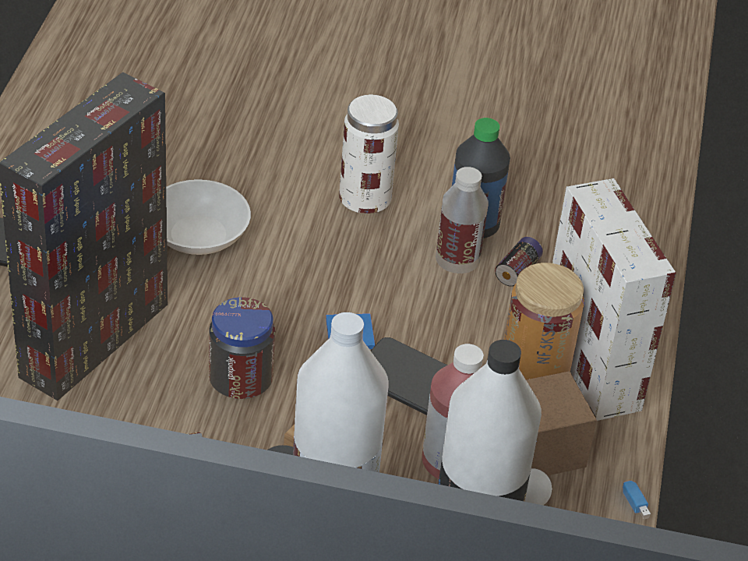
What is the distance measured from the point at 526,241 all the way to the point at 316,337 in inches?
11.51

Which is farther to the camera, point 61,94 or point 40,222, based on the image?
point 61,94

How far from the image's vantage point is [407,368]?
2100 mm

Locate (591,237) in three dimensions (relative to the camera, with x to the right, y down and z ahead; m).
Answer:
(0.235, -0.047, 1.988)

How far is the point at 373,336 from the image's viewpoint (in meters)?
2.15

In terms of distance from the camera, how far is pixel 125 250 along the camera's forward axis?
201.8 cm

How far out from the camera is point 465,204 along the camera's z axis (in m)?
2.17

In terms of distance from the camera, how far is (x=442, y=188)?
7.699 ft

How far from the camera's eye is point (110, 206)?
1.95 metres

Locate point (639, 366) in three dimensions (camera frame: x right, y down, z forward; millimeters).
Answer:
(293, 95, 2029)

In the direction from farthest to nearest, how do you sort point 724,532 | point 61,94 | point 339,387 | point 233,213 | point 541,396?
point 724,532, point 61,94, point 233,213, point 541,396, point 339,387

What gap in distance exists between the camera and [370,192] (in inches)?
89.38

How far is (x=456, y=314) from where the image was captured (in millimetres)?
2182

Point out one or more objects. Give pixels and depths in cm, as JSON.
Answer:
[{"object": "jar", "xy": [241, 347], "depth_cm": 200.2}, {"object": "box", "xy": [613, 295], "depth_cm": 196.1}]

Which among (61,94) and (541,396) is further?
(61,94)

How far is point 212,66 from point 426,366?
621 millimetres

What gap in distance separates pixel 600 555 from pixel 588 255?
2.690 ft

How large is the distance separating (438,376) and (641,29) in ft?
2.93
